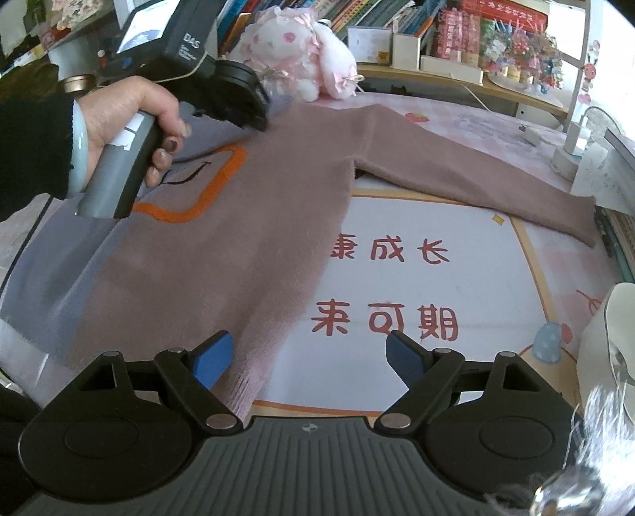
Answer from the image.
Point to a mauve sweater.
(222, 254)
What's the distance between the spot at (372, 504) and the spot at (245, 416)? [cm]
It comes to 13.1 cm.
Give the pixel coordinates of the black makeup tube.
I don't see any black makeup tube in this image.
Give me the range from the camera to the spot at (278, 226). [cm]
It's about 23.1 cm away.
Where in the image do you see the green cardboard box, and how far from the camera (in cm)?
I can't spot any green cardboard box.
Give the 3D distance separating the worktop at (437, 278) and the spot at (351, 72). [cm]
About 38.3 cm.
